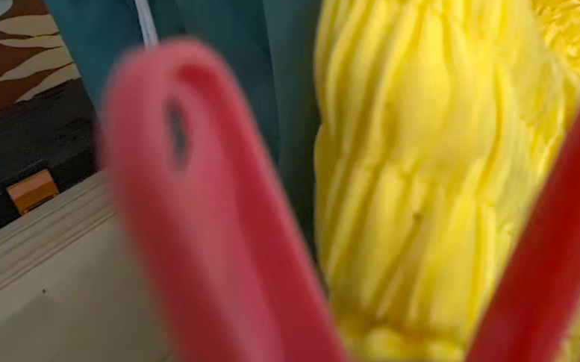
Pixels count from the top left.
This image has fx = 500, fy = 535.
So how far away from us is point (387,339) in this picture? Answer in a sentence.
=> In this image, the depth of point (387,339) is roughly 8.4 cm.
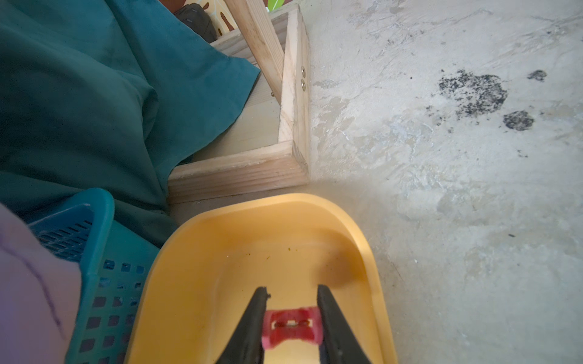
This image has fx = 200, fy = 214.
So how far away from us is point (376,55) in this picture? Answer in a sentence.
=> In this image, the depth of point (376,55) is roughly 25.8 cm.
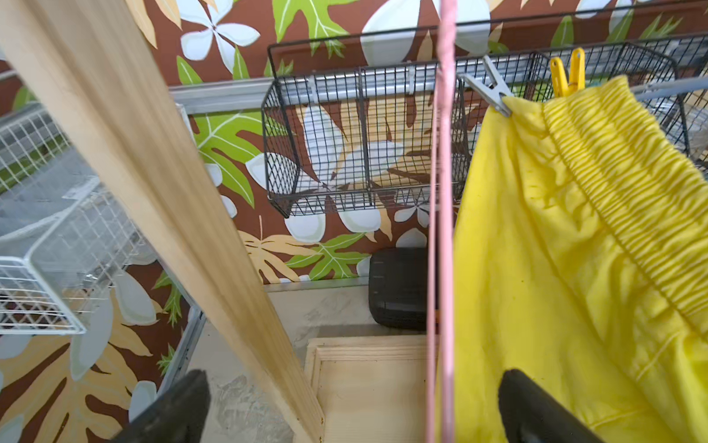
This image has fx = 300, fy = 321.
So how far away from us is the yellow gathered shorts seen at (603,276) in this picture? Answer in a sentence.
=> In this image, the depth of the yellow gathered shorts seen at (603,276) is roughly 17.7 cm.
